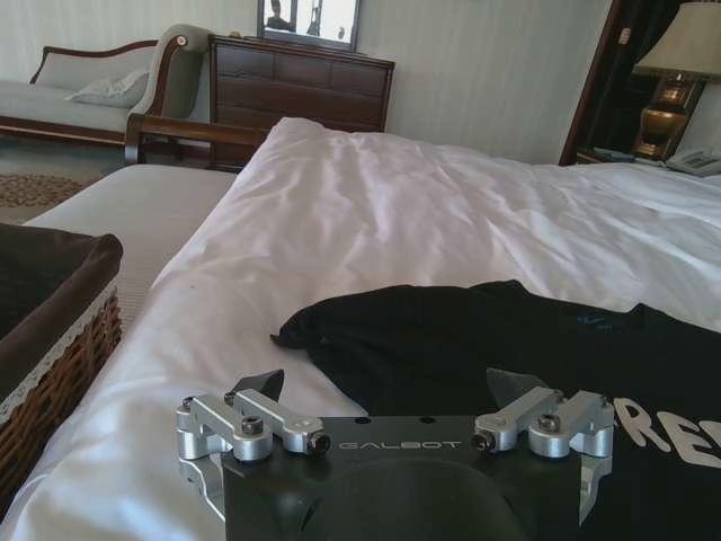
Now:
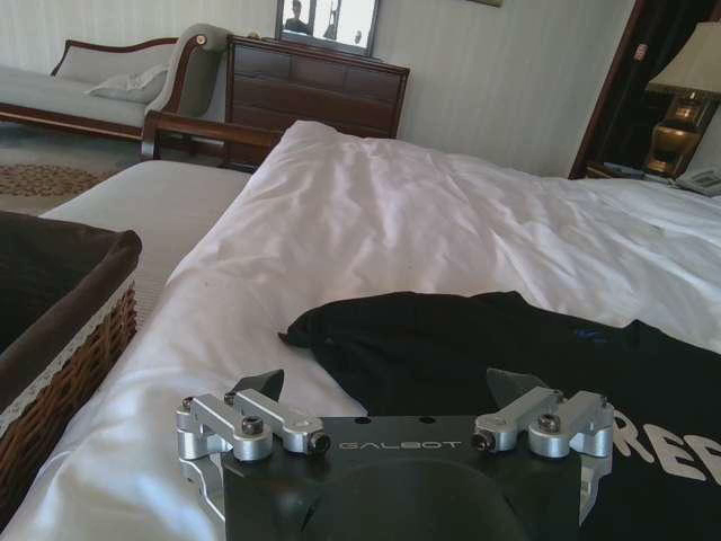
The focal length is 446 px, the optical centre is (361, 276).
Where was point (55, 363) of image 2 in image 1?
[30, 379]
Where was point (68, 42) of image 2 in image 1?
[46, 49]
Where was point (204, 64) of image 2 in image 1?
[186, 65]
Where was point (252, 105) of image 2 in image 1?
[237, 105]
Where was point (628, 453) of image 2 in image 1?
[642, 443]
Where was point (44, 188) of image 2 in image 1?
[28, 198]
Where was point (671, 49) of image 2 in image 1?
[655, 31]
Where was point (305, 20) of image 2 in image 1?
[287, 18]
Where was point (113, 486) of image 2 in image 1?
[91, 513]
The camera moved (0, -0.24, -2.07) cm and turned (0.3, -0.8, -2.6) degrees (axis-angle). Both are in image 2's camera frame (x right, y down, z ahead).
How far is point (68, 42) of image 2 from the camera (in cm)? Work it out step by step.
Same point in image 1: (46, 49)
Lens distortion: small
Without the rotation = (46, 49) rotated by (-0.3, 0.8, 2.6) degrees = (66, 40)
Shift in x = 66 − 68 = -2 px, too small to triangulate
Depth by eye ≈ 299.2 cm
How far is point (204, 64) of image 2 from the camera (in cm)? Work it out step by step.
Same point in image 1: (186, 65)
Lens distortion: small
Without the rotation = (186, 65) rotated by (-0.3, 0.8, 2.6) degrees = (203, 61)
Shift in y = 61 − 64 = -3 px, too small to triangulate
Depth by eye ≈ 269.0 cm
